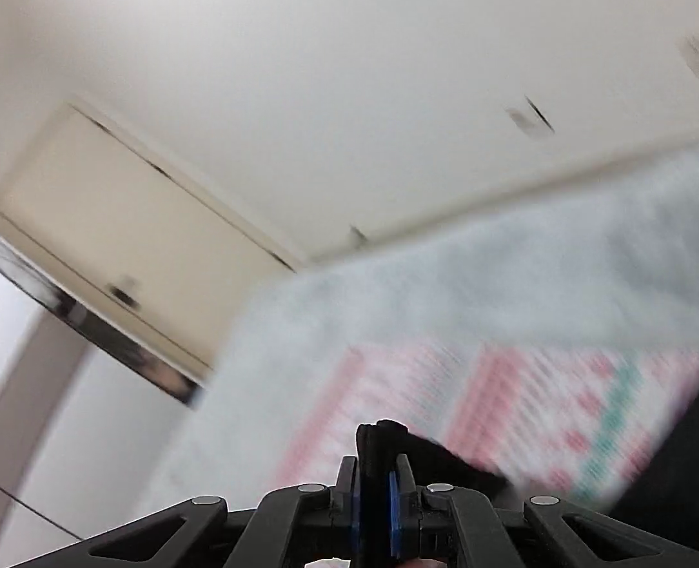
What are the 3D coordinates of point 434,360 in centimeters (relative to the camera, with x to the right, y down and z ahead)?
(8.0, 7.2, 45.2)

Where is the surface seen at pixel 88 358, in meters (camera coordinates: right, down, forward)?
(-1.115, 0.282, 1.851)

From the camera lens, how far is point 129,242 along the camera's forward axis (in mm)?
2281

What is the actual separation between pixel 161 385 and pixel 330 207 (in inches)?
40.41

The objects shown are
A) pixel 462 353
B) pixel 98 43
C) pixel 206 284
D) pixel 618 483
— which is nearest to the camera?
pixel 618 483

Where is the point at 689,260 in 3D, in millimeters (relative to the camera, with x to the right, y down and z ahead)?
(216, -23, 258)

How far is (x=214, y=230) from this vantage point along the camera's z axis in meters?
2.433

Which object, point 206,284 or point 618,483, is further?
point 206,284

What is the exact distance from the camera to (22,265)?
1768mm

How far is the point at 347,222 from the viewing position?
1964 millimetres

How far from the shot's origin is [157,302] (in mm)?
2307

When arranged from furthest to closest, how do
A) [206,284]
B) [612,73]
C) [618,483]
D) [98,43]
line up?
[206,284]
[98,43]
[612,73]
[618,483]

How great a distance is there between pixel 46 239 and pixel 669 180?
252.8 cm

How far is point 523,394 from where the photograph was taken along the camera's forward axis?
0.328 metres

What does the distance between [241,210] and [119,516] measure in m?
1.571

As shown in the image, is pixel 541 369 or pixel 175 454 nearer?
pixel 541 369

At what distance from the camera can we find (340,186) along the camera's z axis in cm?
177.9

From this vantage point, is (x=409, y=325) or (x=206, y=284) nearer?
(x=409, y=325)

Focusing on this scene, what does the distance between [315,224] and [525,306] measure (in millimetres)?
1784

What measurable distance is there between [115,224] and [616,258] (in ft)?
7.848

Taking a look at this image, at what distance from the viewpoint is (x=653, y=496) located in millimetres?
187

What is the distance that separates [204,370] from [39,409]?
0.811 m

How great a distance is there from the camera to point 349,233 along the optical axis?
80.10 inches
